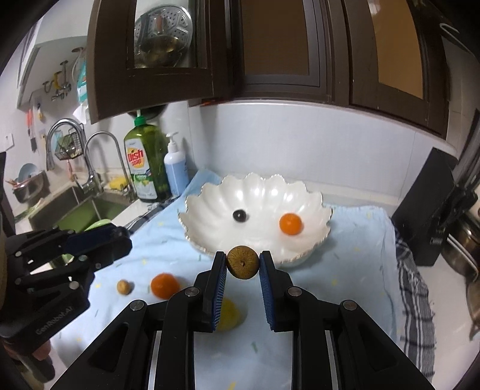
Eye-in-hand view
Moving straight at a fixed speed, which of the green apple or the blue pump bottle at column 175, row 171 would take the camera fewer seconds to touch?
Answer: The green apple.
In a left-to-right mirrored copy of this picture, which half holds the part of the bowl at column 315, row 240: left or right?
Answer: Left.
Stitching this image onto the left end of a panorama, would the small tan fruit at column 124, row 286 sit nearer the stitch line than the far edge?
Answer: No.
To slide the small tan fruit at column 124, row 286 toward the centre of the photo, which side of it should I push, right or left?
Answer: Left.
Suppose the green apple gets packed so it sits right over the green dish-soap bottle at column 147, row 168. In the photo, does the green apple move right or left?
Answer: Left.
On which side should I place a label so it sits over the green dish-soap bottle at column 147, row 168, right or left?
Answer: Left.
